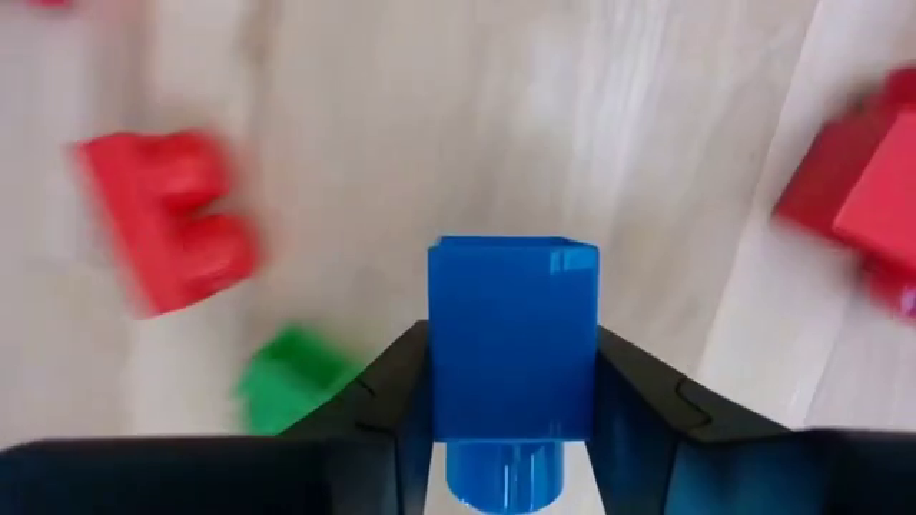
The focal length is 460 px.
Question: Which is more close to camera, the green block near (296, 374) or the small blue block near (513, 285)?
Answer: small blue block

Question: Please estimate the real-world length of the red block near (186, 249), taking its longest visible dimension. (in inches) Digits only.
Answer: 2.3

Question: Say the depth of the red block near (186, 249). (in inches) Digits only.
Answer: 6.3

